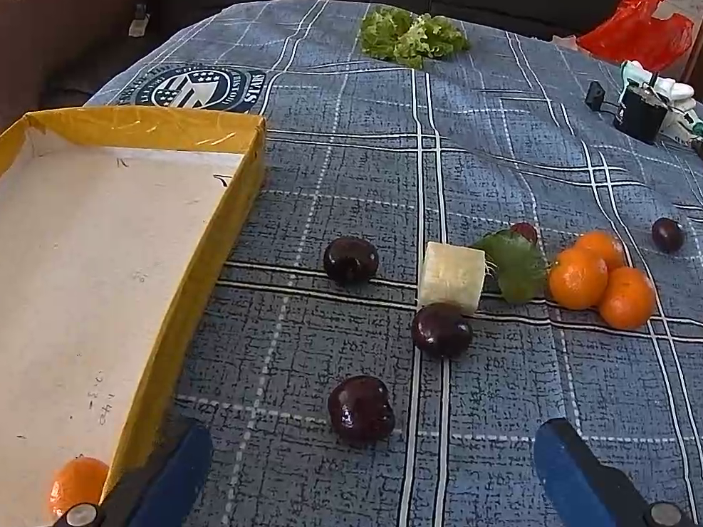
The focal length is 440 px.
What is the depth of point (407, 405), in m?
0.197
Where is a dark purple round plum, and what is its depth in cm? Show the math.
Pixel: (362, 416)
Opposite edges: (351, 377), (369, 442)
Span in pixels = √((369 − 351)² + (442 − 377)²) = 67 px
Real span ≈ 2.8 cm
Depth = focal length × real span ÷ span in pixels = 440 × 2.8 ÷ 67 = 18.4 cm
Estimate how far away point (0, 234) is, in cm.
22.1
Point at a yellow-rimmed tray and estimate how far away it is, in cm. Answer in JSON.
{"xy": [41, 307], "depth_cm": 19.8}
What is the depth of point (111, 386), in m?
0.179
